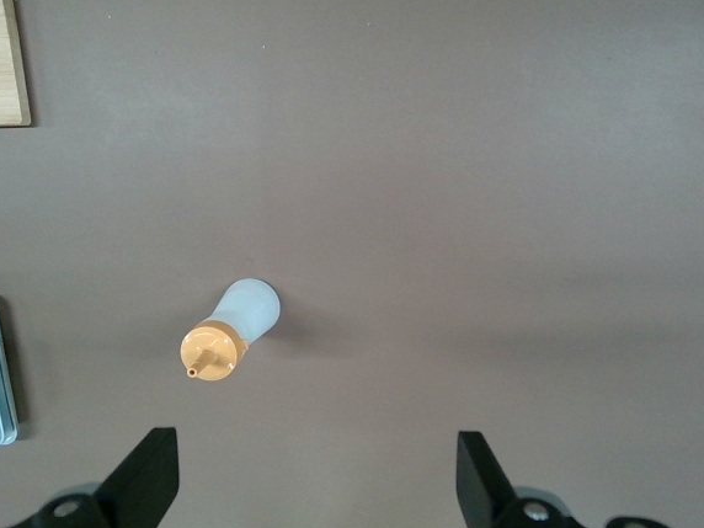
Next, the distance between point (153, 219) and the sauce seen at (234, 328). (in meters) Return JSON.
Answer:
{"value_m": 0.210}
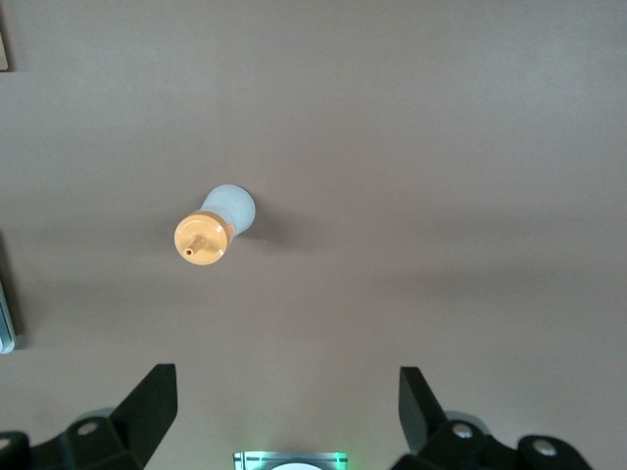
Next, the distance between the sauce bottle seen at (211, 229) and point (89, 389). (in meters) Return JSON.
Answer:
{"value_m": 0.443}
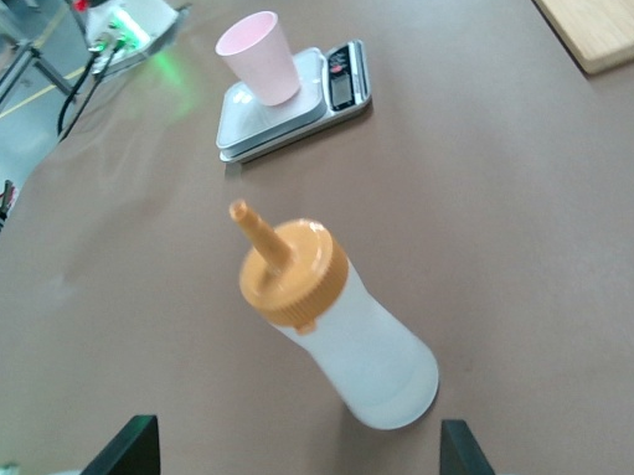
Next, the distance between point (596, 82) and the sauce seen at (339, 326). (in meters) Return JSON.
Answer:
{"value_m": 0.356}
